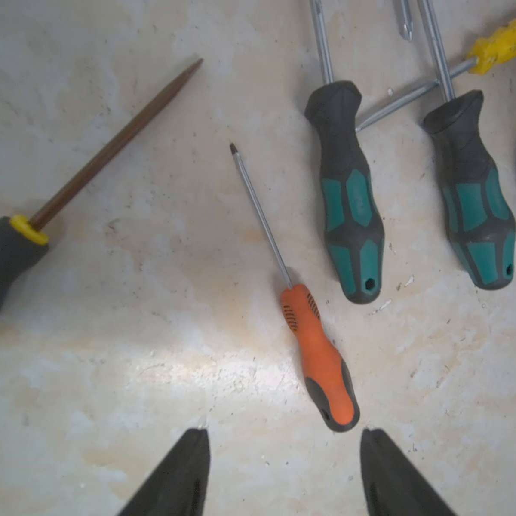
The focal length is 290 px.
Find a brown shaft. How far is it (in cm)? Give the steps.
Position in the image: (99, 162)
Endpoints: (31, 227), (202, 59)
Apparent size = sqrt((202 - 31)**2 + (227 - 59)**2) = 240 px
Actual size ~ 9.8 cm
Distance from the camera = focal length * actual size / apparent size = 290 * 9.8 / 240 = 11.8 cm
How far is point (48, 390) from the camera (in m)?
0.135
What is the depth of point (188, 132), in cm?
13.4
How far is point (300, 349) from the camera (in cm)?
15.8
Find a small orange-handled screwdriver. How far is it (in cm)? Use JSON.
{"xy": [328, 380], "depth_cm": 15.5}
